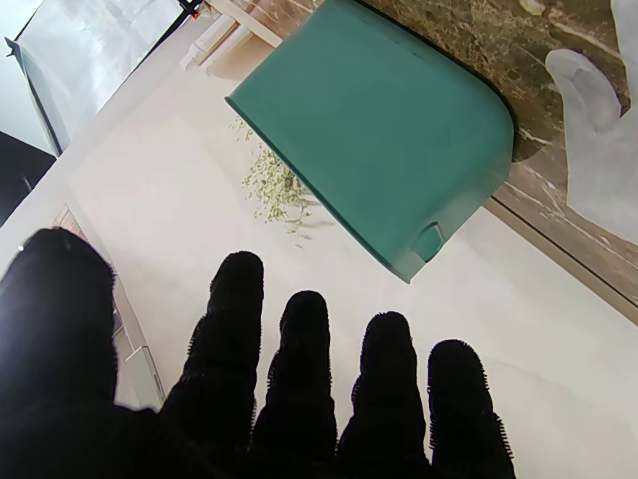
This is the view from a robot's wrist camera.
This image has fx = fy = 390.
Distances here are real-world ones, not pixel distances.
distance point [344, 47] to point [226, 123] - 59.6 centimetres
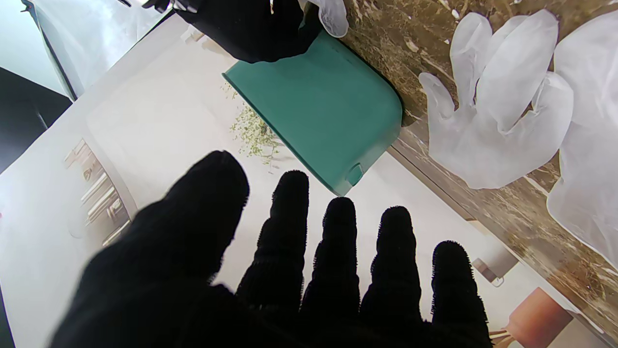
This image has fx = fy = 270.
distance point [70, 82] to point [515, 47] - 266.7 centimetres
